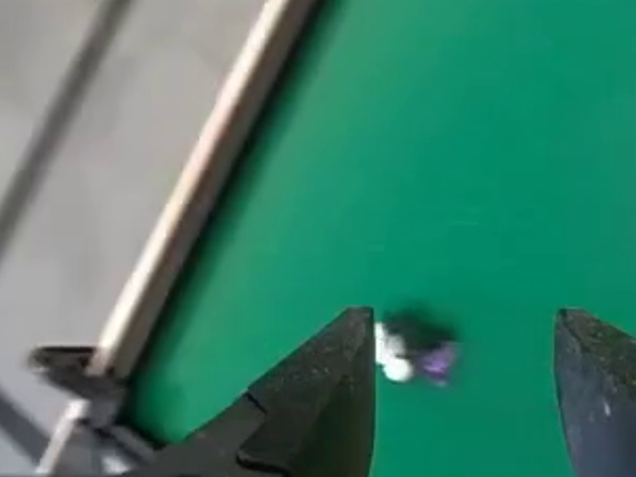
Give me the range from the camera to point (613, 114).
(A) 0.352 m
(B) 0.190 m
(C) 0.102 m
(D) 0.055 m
(A) 0.352 m
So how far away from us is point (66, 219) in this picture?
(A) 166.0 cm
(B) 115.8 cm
(A) 166.0 cm
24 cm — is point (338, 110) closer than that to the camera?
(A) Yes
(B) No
(B) No
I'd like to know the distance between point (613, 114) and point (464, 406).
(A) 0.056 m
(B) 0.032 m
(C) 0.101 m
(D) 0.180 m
(D) 0.180 m
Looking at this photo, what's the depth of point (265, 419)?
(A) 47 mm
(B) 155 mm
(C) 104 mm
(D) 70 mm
(D) 70 mm
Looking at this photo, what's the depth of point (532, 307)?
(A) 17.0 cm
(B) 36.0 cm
(B) 36.0 cm
